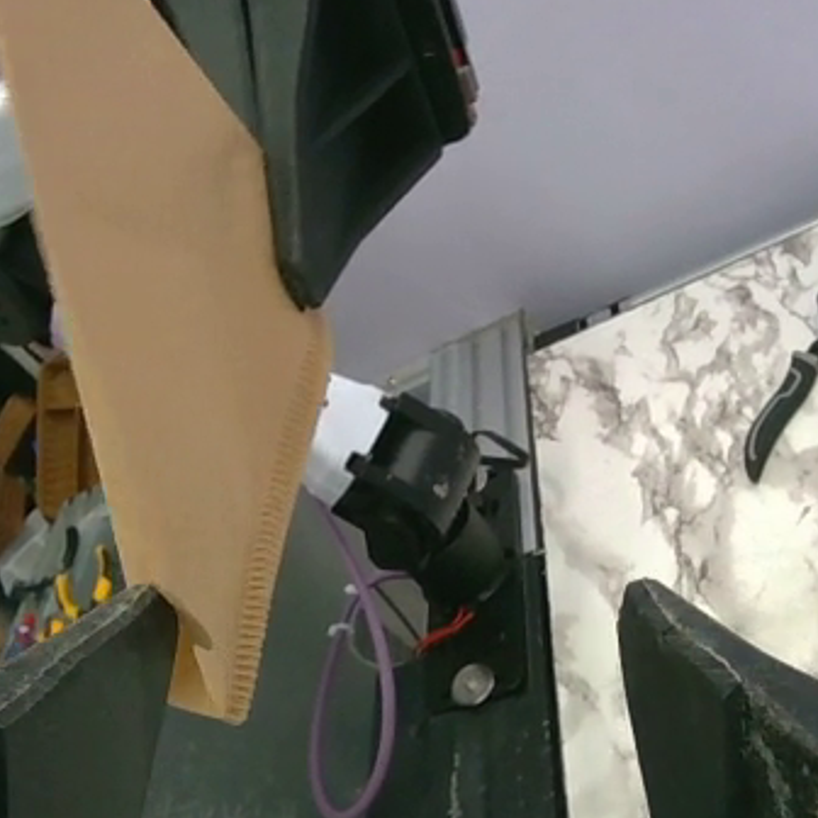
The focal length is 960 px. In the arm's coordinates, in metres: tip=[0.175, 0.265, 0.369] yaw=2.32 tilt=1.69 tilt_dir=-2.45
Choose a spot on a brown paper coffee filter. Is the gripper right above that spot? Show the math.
Brown paper coffee filter: pixel (198, 363)
Where the gripper would land: below the picture
Error right in the picture ≈ -0.022 m
Error up in the picture ≈ 0.038 m
Picture right, in the arm's axes = (cos(yaw), sin(yaw)) = (cos(2.32), sin(2.32)) = (-0.681, 0.732)
Picture up, in the arm's axes = (-sin(yaw), cos(yaw)) = (-0.732, -0.681)
Move = error right · picture right + error up · picture up = -0.022 · (-0.681, 0.732) + 0.038 · (-0.732, -0.681) = (-0.013, -0.042) m
Target = tip + move = (0.175, 0.265) + (-0.013, -0.042) = (0.162, 0.223) m
Length of the move = √((-0.013)² + (-0.042)²) = 0.044 m
Lined up (within 0.02 m)? 0.044 ≥ 0.02, so no
